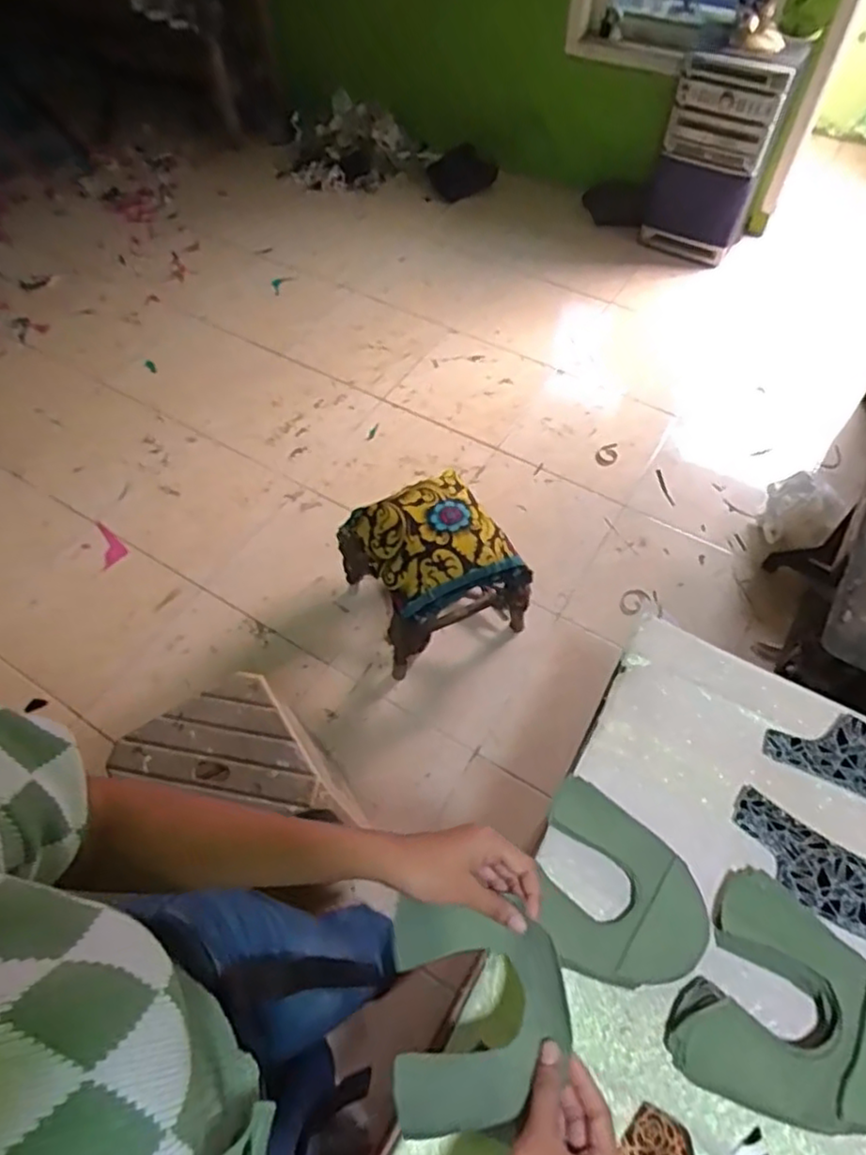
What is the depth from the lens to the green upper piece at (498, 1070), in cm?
47.7
